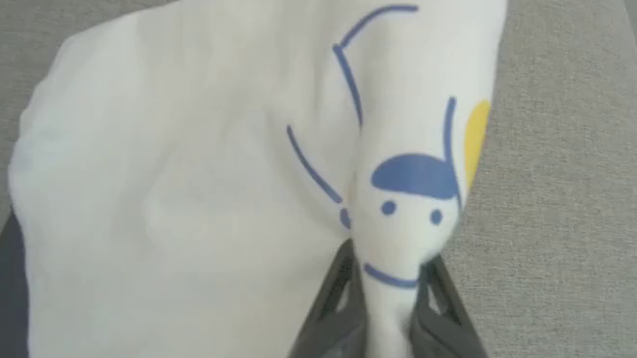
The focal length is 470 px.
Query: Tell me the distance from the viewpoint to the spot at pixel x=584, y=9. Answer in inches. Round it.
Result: 11 inches.
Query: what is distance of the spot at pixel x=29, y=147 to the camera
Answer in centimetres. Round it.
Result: 17 centimetres.
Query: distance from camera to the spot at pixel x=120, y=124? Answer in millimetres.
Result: 170 millimetres.
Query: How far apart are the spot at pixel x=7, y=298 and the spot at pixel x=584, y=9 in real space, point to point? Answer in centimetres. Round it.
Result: 33 centimetres.
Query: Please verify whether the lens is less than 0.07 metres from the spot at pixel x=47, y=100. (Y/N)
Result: N.
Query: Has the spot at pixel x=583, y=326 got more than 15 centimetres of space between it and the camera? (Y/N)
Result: Y.
